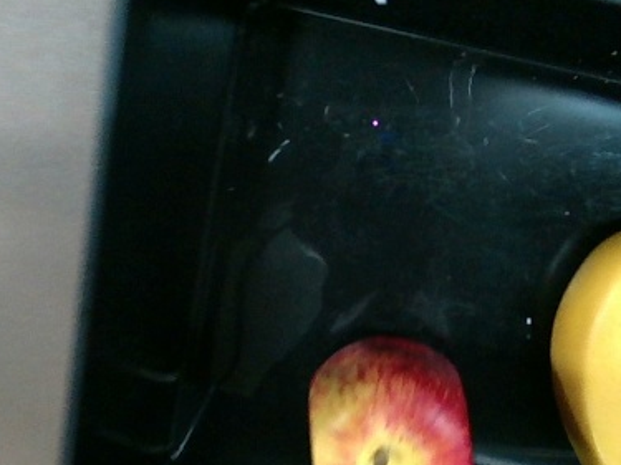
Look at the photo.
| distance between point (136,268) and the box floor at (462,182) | 13.8 cm |
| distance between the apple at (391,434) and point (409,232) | 9.0 cm |
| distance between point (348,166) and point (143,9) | 11.3 cm |
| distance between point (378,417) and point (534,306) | 9.6 cm |
